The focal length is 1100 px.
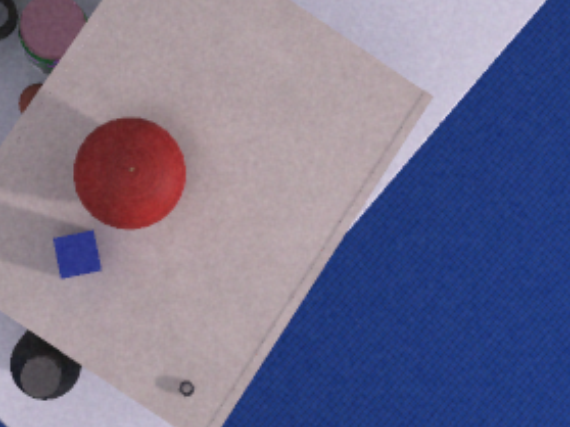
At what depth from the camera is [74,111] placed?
75.6 cm

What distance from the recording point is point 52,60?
98.7 centimetres

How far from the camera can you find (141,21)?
0.77m

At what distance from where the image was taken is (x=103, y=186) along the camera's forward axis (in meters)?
0.69

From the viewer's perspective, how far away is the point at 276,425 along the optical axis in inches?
74.14

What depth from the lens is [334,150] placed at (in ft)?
2.58

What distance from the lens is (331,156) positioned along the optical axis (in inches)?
30.96

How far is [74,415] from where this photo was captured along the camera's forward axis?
1.06 meters

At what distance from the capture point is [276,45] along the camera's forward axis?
78.2 cm
